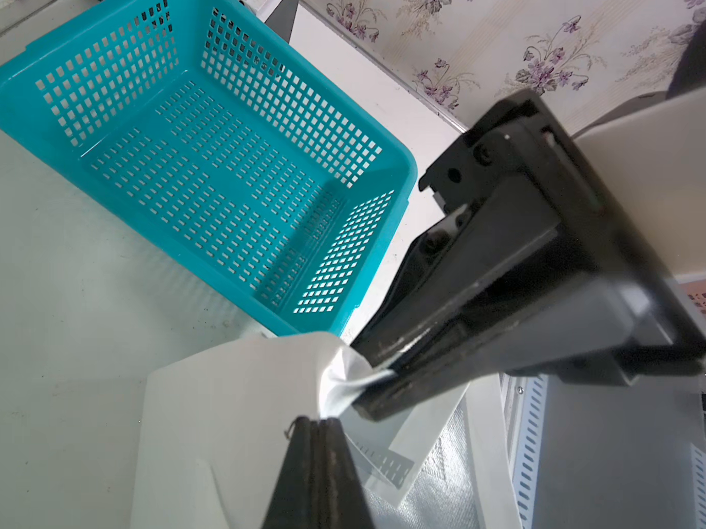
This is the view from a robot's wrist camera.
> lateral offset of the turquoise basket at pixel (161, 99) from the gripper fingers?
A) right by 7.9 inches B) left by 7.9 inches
B
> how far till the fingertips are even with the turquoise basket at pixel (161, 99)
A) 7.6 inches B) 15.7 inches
B
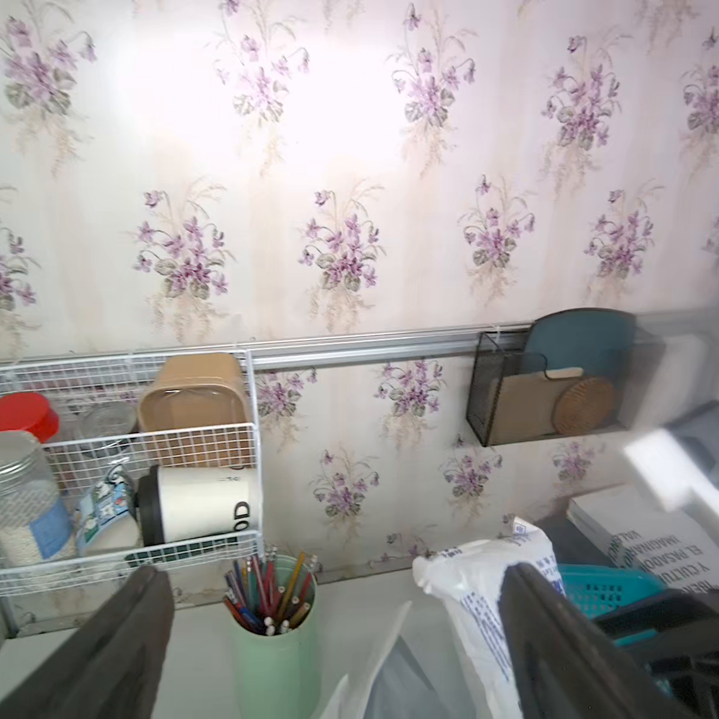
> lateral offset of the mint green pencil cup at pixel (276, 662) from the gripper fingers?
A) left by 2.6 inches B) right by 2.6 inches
A
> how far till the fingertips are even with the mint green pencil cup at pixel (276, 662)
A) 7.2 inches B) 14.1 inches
A
